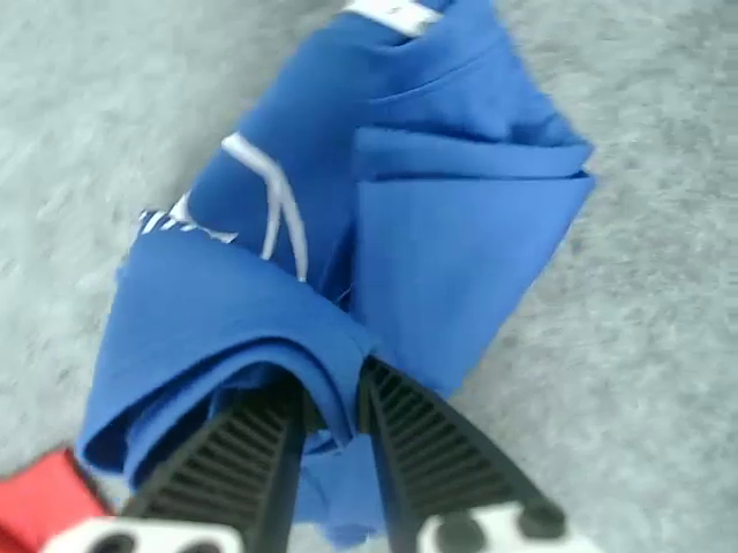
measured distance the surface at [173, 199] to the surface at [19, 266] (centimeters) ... 8
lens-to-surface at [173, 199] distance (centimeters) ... 23
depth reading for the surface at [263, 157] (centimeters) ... 20
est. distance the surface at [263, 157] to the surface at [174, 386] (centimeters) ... 11
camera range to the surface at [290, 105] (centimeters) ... 20
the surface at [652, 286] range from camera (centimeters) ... 22
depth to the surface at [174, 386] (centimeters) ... 12
